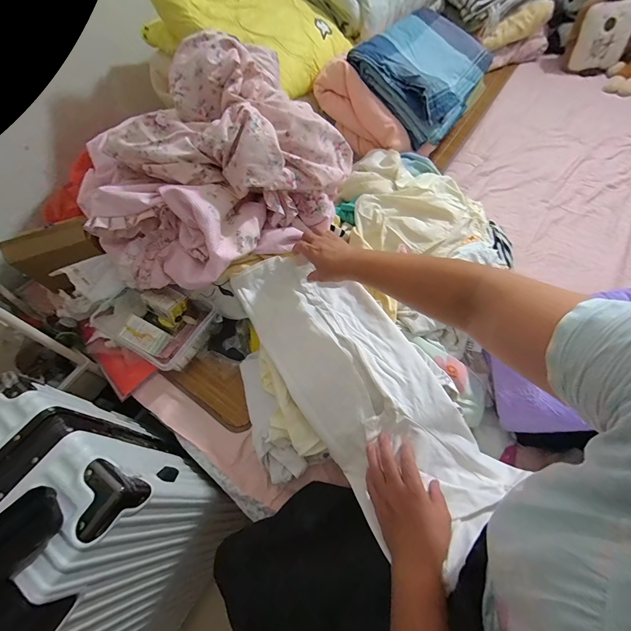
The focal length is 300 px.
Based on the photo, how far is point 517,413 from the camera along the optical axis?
1.612 feet

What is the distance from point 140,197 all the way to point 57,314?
0.392 meters

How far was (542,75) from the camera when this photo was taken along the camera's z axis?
108.8 centimetres

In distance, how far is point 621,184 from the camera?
838 millimetres

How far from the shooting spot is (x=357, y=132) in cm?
77.9

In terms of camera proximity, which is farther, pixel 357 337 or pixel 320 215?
pixel 320 215

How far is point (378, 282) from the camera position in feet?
1.436

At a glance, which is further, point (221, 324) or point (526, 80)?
point (526, 80)

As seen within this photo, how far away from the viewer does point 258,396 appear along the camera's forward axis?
22.33 inches

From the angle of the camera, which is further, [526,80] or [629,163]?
[526,80]

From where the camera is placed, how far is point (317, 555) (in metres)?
0.471

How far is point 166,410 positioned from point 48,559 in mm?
332

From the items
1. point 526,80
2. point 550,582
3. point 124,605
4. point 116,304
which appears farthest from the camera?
point 526,80

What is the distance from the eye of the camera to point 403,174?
0.703 m

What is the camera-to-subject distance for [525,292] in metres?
0.290

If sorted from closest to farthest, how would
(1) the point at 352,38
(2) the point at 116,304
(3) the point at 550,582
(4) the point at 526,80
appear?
(3) the point at 550,582
(2) the point at 116,304
(1) the point at 352,38
(4) the point at 526,80

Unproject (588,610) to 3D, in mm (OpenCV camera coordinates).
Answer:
(164, 178, 183)

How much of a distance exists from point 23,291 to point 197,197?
2.128 feet

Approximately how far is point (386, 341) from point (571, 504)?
32.3 cm

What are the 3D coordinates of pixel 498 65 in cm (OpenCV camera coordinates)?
(67.9, -92.7, 112.6)

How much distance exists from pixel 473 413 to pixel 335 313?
29.6cm

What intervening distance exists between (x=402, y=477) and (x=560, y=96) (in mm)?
1326

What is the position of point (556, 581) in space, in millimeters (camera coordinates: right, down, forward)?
(165, 182, 207)
